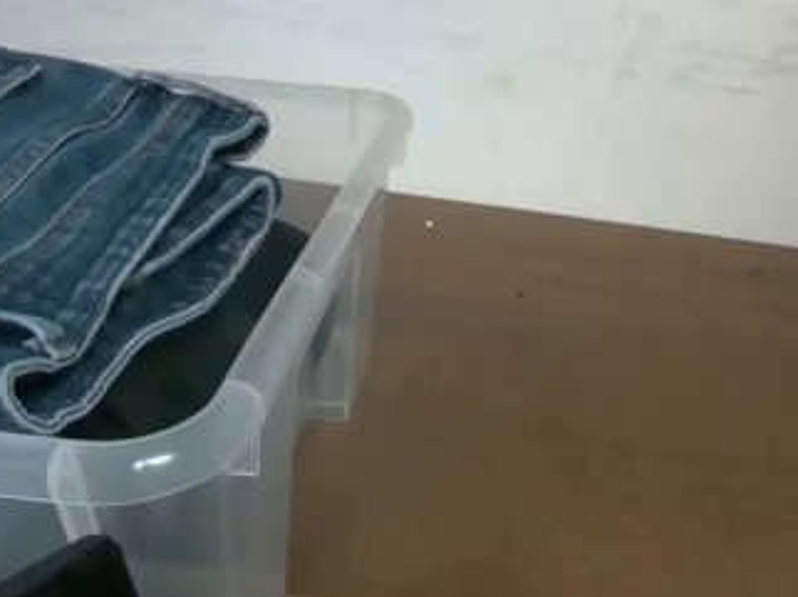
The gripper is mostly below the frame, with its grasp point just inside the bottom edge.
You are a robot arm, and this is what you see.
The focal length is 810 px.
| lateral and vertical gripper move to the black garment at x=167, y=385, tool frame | 111 millimetres left, 63 millimetres down |
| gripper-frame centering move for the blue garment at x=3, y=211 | 180 millimetres left, 22 millimetres down |
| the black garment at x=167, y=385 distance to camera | 254 millimetres |
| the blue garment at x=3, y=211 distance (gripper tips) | 264 millimetres |
